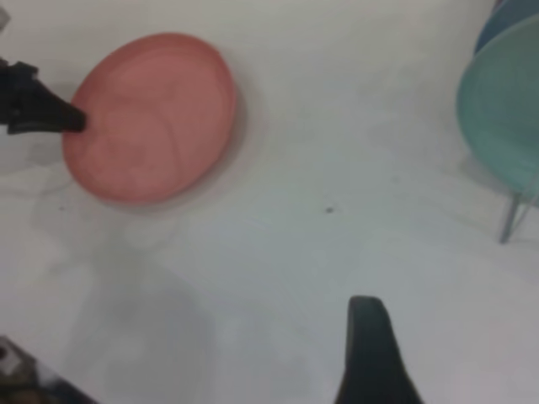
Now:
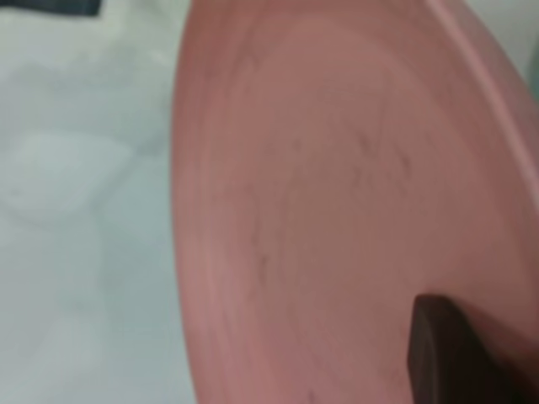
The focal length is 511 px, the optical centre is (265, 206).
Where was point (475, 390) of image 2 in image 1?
on the gripper
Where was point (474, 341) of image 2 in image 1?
on the gripper
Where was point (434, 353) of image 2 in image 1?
on the gripper
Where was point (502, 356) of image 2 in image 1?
on the gripper
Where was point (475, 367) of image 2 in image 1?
on the gripper
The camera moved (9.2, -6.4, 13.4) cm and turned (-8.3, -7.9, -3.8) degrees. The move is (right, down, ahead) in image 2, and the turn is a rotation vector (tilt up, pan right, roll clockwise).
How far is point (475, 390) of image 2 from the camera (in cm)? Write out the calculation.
Match in image 1: it moves with the camera, so can't triangulate
Depth ≈ 8.6 cm
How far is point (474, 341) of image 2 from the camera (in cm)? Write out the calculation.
Match in image 1: it moves with the camera, so can't triangulate
Depth ≈ 10.1 cm
